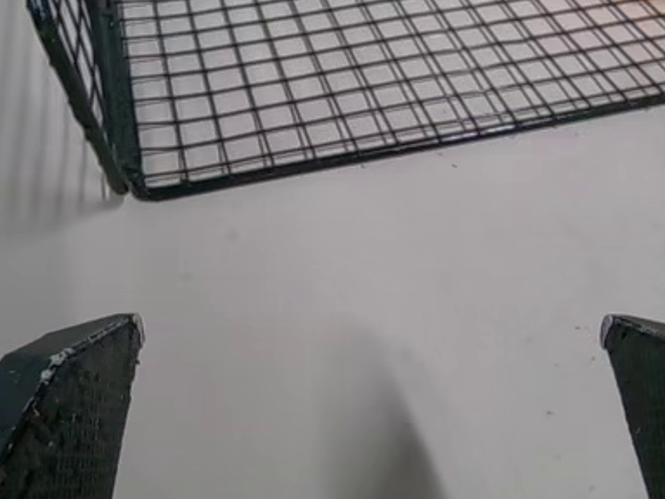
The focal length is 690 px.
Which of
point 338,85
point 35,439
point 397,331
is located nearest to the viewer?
point 35,439

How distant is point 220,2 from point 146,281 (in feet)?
0.42

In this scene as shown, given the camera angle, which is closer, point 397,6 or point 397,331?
point 397,331

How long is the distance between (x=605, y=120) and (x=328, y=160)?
0.288 ft

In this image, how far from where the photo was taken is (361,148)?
0.665 feet

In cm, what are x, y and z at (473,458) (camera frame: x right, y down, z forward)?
(2.9, 4.3, 14.0)

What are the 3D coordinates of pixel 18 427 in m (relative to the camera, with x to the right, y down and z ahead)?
(-0.030, 0.017, 0.064)

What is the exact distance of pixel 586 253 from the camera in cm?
17.7

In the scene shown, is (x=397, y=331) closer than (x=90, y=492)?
No

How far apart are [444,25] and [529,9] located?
3.2cm

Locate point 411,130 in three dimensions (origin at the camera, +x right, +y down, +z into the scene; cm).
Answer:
(2.3, -3.5, 20.7)

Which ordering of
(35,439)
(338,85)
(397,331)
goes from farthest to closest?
(338,85) > (397,331) > (35,439)

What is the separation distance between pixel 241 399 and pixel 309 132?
9.1cm

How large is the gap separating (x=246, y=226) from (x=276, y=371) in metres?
0.05

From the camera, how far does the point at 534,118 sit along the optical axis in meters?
0.21

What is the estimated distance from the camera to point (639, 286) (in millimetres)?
170

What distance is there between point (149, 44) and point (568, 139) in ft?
0.47

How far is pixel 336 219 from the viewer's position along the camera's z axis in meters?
0.19

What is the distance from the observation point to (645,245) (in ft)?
0.59

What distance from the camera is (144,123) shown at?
0.21 meters

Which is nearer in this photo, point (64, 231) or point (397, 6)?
point (64, 231)

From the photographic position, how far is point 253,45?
9.28 inches

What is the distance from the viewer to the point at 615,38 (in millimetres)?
235
